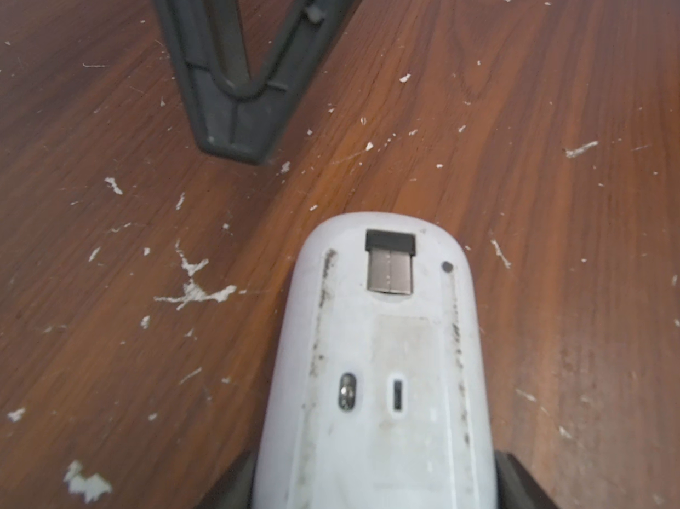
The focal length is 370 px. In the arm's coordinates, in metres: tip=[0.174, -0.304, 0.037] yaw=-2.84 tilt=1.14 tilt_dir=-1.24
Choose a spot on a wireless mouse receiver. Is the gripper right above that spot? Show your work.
Wireless mouse receiver: pixel (391, 260)
Spot straight below the gripper: (373, 455)
Offset right in the picture ~ 0.007 m
Offset up in the picture ~ 0.049 m
Picture right, in the arm's axes = (cos(yaw), sin(yaw)) = (cos(-2.84), sin(-2.84)) = (-0.955, -0.297)
Picture up, in the arm's axes = (-sin(yaw), cos(yaw)) = (0.297, -0.955)
Move = offset right * picture right + offset up * picture up = 0.007 * (-0.955, -0.297) + 0.049 * (0.297, -0.955) = (0.008, -0.049) m
New position = tip + move = (0.174, -0.304) + (0.008, -0.049) = (0.182, -0.353) m
Distance to move = sqrt(0.008**2 + (-0.049)**2) = 0.050 m
Lined up (within 0.02 m)? 0.050 >= 0.02, so no
